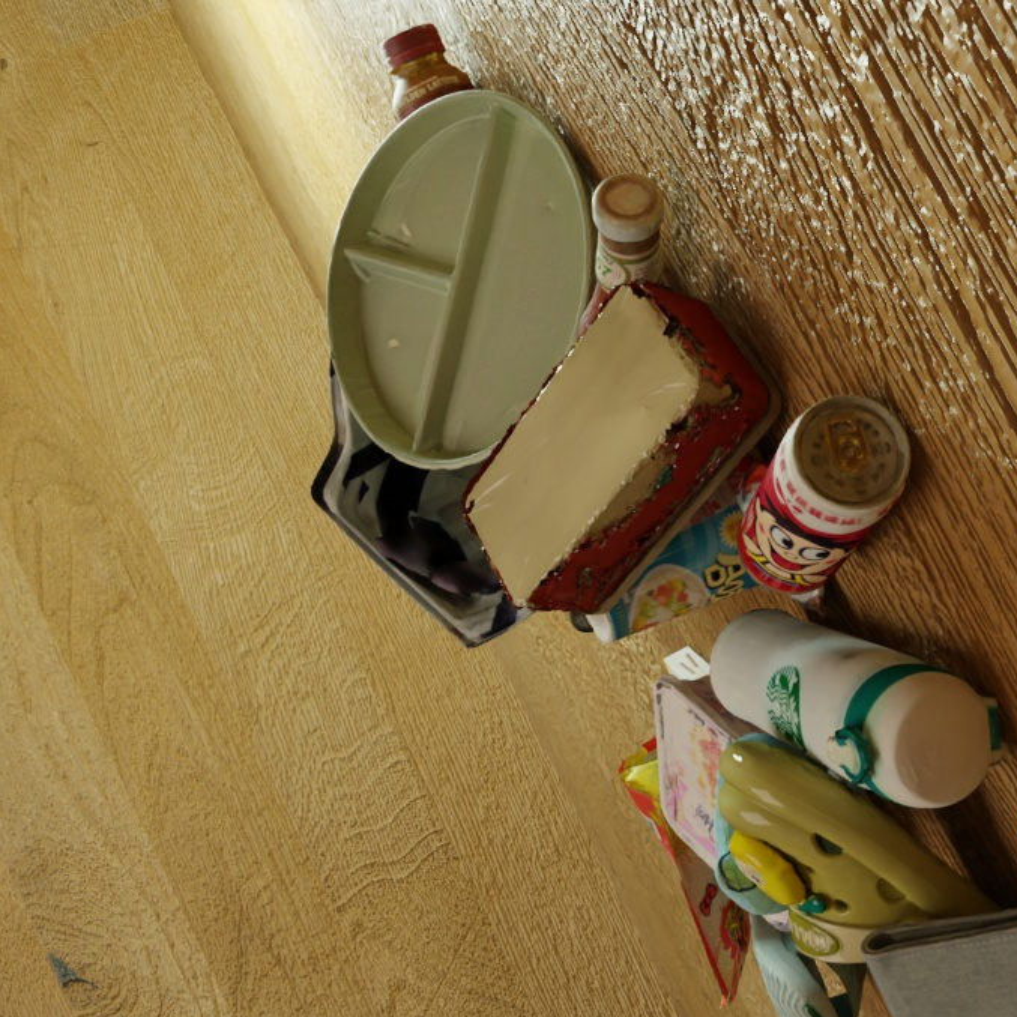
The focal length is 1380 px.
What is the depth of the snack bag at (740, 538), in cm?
72.9
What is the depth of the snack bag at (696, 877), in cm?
109.2
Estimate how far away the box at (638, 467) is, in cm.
69.2
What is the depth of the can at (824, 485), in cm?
61.2
